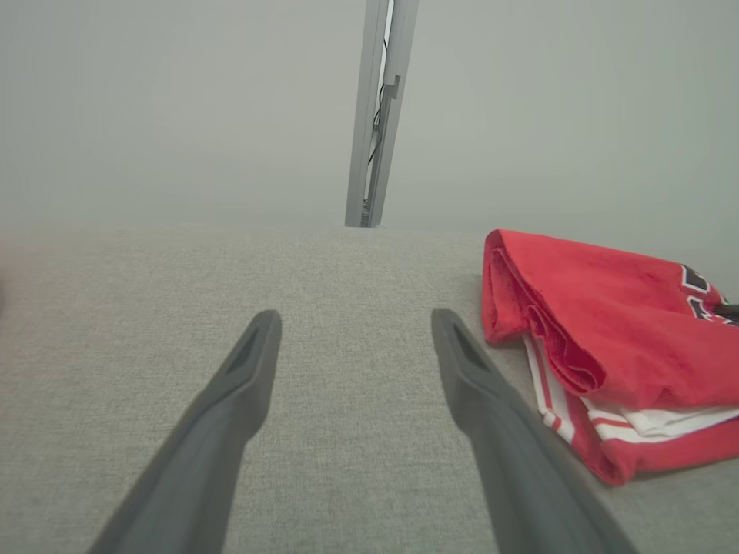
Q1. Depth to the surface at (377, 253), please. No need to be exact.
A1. That's 365 mm.

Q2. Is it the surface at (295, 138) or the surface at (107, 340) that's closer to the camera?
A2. The surface at (107, 340) is closest.

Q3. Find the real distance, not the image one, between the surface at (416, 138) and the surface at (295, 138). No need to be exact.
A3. Estimated: 206 mm.

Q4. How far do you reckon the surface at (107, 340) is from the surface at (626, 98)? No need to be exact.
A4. That's roughly 837 mm.

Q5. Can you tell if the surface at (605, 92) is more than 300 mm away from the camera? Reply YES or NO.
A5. YES

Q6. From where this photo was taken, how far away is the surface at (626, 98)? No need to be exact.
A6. 667 mm from the camera.

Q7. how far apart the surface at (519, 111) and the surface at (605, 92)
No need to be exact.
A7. The distance is about 157 mm.

